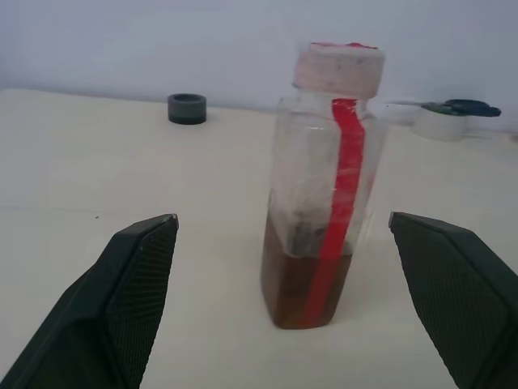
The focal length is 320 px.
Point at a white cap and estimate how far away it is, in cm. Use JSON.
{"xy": [341, 69], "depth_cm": 13.1}
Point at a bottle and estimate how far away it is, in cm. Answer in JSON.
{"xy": [328, 141], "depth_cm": 13.7}
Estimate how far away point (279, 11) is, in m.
0.542
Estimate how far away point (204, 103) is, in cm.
51.8
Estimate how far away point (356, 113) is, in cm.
13.7
